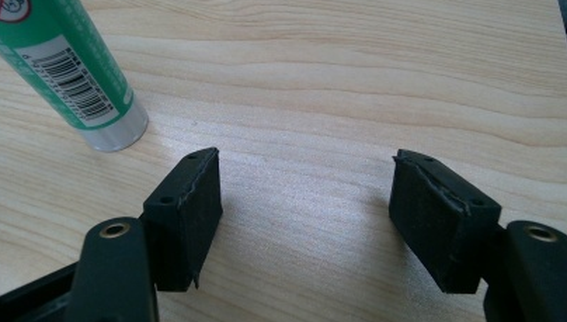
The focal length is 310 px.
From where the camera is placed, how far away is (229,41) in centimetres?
14.9

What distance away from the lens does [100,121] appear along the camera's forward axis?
10.5 centimetres

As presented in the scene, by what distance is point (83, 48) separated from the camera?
8.6 centimetres

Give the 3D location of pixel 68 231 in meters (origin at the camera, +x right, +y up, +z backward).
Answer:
(-0.073, -0.024, -0.102)

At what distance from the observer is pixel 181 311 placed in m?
0.091

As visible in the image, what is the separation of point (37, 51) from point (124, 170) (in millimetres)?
48

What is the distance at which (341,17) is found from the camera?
0.159 metres

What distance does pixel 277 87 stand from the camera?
5.29 inches

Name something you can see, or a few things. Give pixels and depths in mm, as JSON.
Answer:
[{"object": "tube", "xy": [62, 71], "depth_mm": 86}]

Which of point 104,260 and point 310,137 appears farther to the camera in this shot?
point 310,137

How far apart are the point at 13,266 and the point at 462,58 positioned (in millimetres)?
197

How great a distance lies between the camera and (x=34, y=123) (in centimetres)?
12.4

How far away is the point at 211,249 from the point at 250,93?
67 mm

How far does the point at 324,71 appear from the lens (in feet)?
0.459

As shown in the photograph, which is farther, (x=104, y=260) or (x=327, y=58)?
(x=327, y=58)

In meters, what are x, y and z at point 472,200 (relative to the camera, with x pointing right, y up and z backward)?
(0.040, -0.008, -0.064)

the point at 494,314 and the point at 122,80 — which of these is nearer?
the point at 494,314

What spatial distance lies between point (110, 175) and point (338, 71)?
0.105 metres
